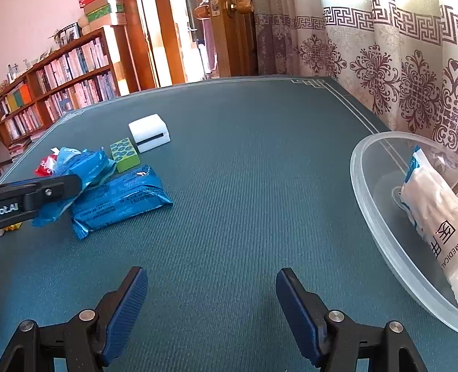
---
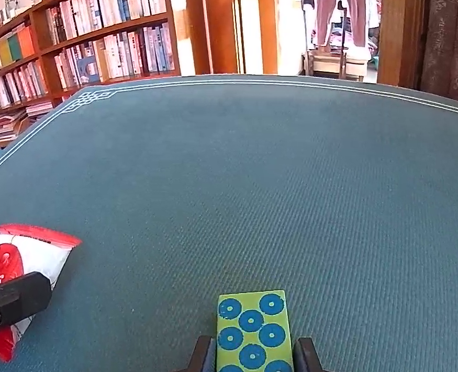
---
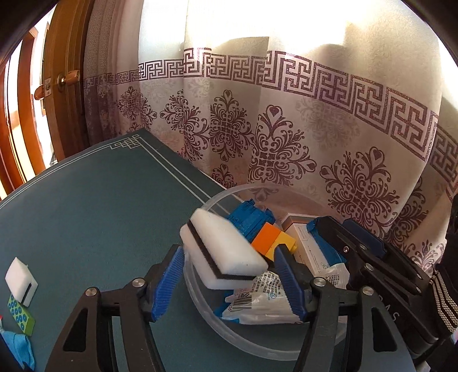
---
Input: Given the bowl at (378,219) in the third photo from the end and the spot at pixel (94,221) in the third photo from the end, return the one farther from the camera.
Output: The spot at pixel (94,221) in the third photo from the end
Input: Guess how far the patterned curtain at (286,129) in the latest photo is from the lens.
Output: 20.1 cm
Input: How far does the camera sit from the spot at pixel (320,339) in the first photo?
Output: 6.0 cm
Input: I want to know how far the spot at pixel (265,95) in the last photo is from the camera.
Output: 18.0 cm
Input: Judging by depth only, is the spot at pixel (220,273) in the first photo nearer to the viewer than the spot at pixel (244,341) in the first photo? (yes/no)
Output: No
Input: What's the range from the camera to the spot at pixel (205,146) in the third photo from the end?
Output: 26.4 cm
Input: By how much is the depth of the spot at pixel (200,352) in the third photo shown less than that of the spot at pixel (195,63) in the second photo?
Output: 114.7 cm
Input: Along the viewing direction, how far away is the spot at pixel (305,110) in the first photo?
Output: 33.2 cm
